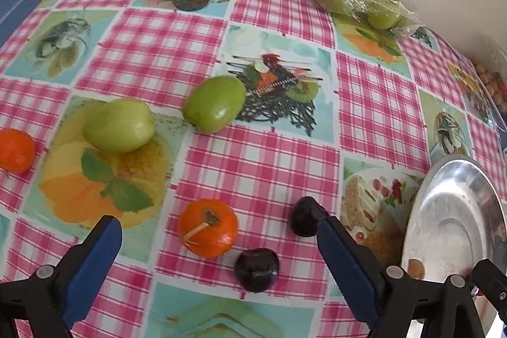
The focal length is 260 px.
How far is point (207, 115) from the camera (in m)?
0.176
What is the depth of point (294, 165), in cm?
19.4
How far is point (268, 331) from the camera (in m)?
0.141
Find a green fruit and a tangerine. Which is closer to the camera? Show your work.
Green fruit: at (120, 126), depth ≈ 16.2 cm
Tangerine: at (208, 223), depth ≈ 13.9 cm
Comparison: 13.9 < 16.2
Answer: tangerine
